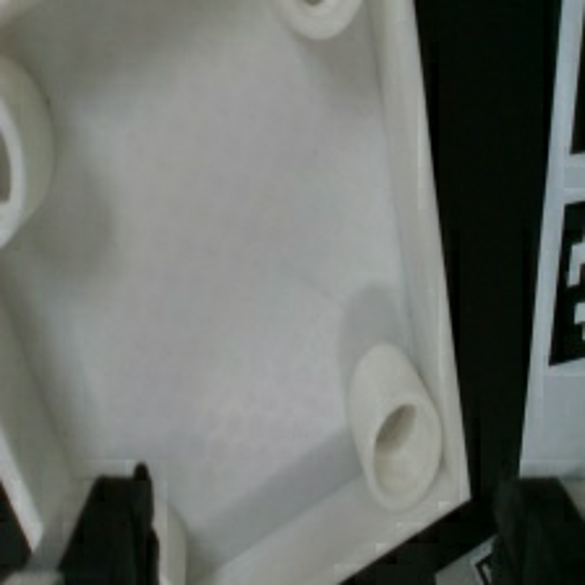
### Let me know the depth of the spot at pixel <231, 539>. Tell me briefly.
The camera is separated from the spot at pixel <231, 539> by 19.8 cm.

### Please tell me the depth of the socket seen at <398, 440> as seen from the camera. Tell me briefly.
The z-distance from the camera to the socket seen at <398, 440> is 18.6 cm.

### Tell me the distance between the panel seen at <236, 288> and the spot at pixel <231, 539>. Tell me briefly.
Going straight from the panel seen at <236, 288> to the spot at pixel <231, 539> covers 7.2 cm.

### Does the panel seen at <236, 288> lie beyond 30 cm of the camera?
no

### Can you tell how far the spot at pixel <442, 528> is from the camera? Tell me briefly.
Looking through the camera, the spot at pixel <442, 528> is about 22.0 cm away.

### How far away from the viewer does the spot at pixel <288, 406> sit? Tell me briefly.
The camera is separated from the spot at pixel <288, 406> by 18.9 cm.

